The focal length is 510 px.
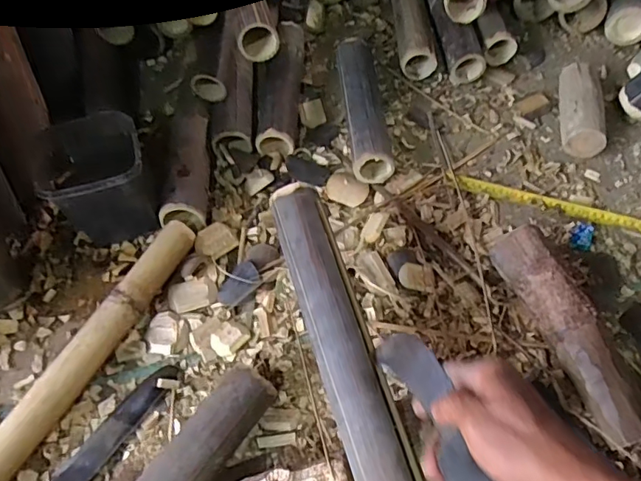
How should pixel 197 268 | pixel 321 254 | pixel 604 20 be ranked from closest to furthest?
pixel 321 254, pixel 197 268, pixel 604 20

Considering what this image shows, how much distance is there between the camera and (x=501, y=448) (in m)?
0.310

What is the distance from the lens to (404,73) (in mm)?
817

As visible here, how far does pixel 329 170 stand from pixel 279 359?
11.09 inches

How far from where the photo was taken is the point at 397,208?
0.677 metres

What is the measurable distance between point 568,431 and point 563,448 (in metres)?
0.012

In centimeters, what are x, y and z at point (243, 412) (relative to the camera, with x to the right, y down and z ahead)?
(-7.5, 16.7, 50.2)

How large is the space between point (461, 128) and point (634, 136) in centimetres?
25.9

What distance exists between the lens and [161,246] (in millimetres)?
624

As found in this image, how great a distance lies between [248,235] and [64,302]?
23.2 centimetres

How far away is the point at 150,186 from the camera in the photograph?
651 mm

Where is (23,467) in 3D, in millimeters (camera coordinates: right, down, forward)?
(-293, 225, 530)

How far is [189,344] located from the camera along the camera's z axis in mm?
593

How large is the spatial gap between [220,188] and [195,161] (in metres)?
0.052

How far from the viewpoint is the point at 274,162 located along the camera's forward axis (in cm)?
72.2

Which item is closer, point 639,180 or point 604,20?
point 639,180

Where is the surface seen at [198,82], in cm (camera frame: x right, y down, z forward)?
(-16.8, -21.8, 71.8)

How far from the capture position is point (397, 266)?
628mm

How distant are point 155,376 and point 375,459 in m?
0.274

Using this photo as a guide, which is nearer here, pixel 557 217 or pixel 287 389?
pixel 287 389

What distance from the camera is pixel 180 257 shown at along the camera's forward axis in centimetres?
63.7

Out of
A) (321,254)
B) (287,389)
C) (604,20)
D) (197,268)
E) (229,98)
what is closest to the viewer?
(321,254)

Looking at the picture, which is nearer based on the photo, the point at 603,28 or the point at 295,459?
the point at 295,459
